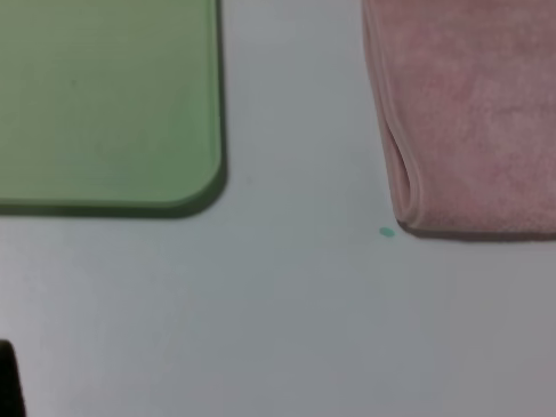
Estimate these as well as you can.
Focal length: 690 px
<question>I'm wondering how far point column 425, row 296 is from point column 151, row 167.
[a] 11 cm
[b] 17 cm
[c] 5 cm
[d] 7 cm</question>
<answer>b</answer>
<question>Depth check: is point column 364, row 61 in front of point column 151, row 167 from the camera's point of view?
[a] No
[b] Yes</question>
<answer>a</answer>
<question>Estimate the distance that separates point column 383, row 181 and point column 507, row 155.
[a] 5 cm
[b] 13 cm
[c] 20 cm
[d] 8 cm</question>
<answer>d</answer>
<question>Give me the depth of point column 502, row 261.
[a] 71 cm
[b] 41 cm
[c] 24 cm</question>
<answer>b</answer>
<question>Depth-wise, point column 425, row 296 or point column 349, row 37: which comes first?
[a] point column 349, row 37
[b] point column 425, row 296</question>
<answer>b</answer>
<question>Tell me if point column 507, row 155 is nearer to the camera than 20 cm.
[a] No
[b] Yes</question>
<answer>a</answer>
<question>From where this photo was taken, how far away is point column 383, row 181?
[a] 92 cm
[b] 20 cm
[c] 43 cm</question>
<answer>c</answer>
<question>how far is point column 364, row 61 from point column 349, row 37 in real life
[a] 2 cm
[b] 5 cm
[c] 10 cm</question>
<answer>a</answer>
